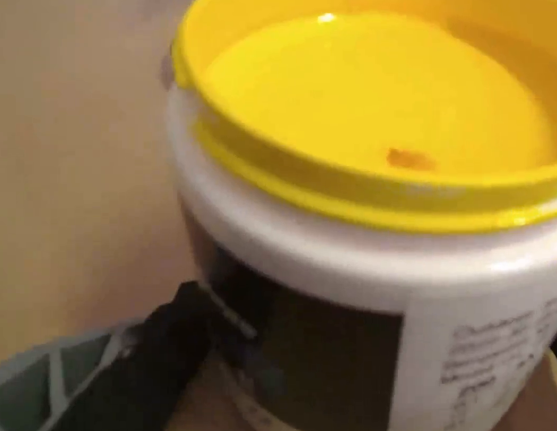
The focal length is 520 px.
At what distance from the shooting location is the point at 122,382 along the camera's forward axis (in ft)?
0.283

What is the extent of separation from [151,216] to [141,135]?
40 millimetres

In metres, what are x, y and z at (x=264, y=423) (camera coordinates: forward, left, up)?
(0.097, 0.003, -0.038)

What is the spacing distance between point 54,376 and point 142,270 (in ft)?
0.192

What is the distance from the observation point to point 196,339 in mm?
111

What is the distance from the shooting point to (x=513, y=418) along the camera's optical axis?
0.349 feet

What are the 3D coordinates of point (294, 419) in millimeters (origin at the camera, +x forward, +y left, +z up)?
(87, -2, -34)

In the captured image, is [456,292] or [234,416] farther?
[234,416]

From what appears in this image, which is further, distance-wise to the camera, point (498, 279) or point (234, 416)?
point (234, 416)

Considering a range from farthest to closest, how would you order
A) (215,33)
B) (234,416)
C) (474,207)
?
(234,416), (215,33), (474,207)

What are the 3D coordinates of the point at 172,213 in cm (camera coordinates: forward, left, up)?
(15.4, 3.1, 0.0)

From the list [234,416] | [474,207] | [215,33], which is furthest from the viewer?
[234,416]

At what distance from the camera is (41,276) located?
5.45 inches

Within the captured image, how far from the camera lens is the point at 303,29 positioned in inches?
3.53

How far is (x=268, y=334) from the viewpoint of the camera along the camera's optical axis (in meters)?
0.073

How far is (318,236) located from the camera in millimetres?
56

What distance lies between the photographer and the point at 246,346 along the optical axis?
0.080 meters

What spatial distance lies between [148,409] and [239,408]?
2.0 centimetres

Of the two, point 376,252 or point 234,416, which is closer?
point 376,252

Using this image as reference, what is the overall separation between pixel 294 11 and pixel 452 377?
66 millimetres

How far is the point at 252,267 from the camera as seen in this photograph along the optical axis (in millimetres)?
64

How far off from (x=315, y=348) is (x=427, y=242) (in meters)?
0.023

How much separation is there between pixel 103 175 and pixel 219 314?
9.9 centimetres
